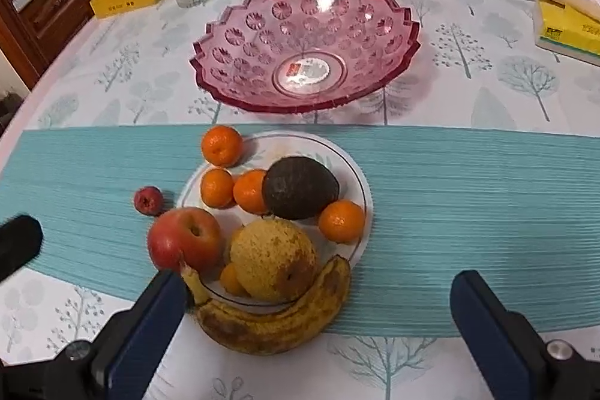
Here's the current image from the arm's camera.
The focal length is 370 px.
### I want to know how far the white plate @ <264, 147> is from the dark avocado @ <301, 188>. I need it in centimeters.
12.3

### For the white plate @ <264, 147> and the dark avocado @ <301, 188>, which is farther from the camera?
white plate

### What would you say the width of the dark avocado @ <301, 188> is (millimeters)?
68

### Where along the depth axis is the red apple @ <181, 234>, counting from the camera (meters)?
0.290

